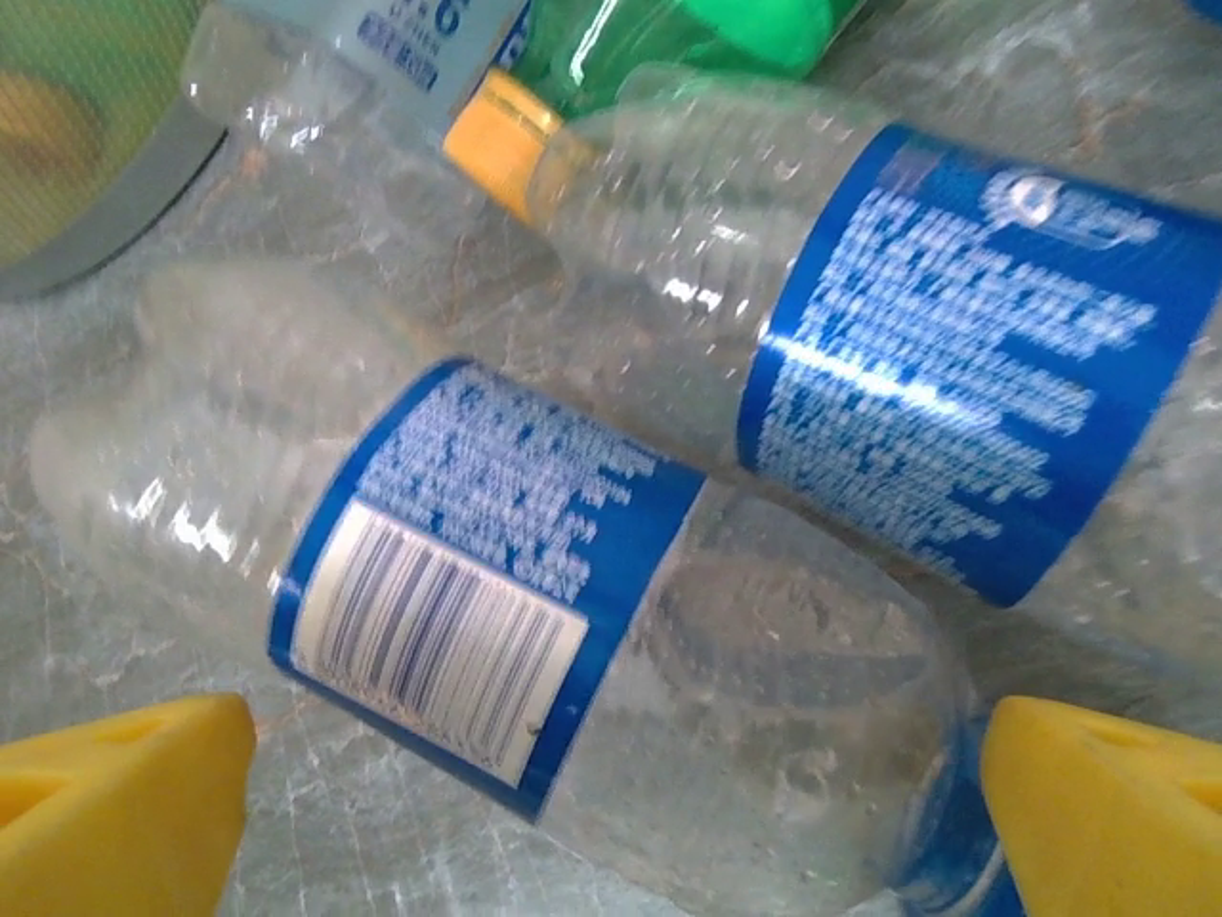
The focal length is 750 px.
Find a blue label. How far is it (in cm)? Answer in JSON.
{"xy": [982, 333], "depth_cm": 8.1}
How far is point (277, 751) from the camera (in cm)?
17.9
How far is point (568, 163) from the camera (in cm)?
11.7
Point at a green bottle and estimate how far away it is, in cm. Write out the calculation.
Location: (587, 42)
Endpoints: (522, 59), (820, 59)
Size in the image = 820 - 522 = 298 px
Actual size: about 5.6 cm
Depth = focal length * actual size / size in the image = 750 * 5.6 / 298 = 14.1 cm
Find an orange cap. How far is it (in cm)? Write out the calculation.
Location: (499, 138)
Endpoints: (482, 185), (540, 102)
Size in the image = sqrt((540 - 482)^2 + (185 - 102)^2) = 101 px
Actual size: about 1.8 cm
Depth = focal length * actual size / size in the image = 750 * 1.8 / 101 = 13.4 cm
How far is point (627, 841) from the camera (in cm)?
9.2
